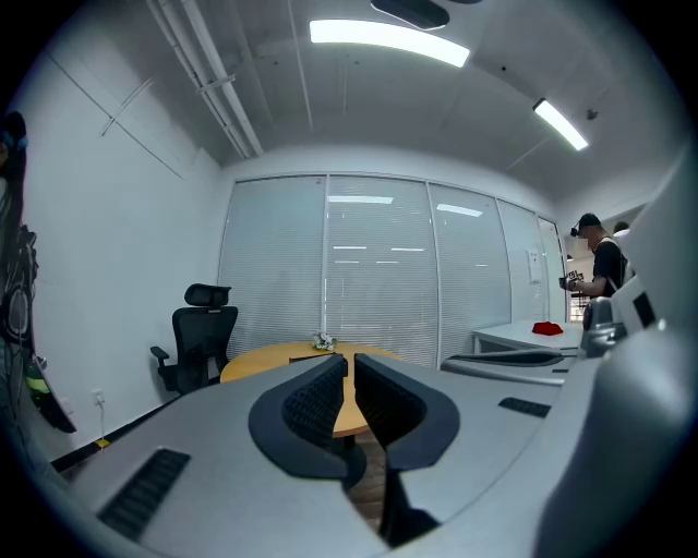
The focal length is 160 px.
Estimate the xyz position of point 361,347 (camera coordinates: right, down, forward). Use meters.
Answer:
(0.096, 0.492, 1.112)

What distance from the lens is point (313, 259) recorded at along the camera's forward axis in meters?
1.39

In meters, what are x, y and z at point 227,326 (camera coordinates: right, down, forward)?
(-0.877, 0.355, 1.019)

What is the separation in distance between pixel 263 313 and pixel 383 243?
1215 millimetres

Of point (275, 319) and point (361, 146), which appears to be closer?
point (275, 319)

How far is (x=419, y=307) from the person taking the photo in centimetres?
137.7

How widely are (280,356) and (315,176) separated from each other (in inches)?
63.47

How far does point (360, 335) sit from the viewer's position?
132.5 cm

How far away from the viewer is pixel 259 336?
1283mm

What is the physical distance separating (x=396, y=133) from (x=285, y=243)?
1.89 m

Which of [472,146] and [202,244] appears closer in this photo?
[202,244]

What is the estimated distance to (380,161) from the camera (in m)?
1.54

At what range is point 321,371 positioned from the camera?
8.4cm

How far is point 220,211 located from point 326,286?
4.404 feet

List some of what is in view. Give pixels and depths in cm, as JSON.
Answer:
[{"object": "black office chair", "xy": [202, 334], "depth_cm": 82.7}]

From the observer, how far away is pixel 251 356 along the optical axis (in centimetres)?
78.8

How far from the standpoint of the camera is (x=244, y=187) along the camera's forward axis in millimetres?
1443

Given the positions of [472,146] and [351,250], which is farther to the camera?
[472,146]
